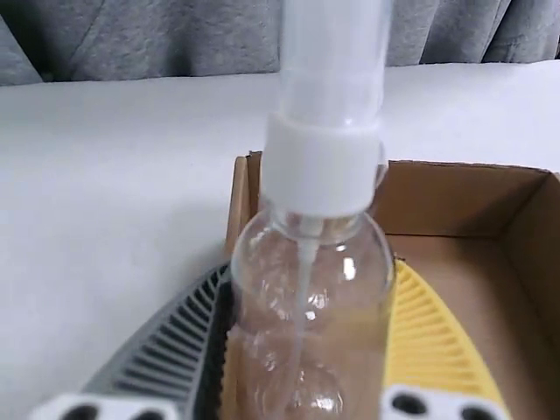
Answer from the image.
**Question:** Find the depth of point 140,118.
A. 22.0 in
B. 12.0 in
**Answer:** B

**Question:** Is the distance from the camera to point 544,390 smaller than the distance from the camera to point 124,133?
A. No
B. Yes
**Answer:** B

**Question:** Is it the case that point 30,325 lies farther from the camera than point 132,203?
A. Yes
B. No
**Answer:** B

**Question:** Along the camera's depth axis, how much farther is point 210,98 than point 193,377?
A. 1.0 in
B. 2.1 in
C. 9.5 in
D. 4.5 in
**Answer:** C

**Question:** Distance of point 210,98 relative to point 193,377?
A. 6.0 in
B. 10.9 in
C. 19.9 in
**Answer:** B

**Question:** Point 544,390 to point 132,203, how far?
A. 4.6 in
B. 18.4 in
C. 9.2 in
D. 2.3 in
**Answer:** C

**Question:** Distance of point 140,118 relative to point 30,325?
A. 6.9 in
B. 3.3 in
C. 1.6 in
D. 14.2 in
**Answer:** A

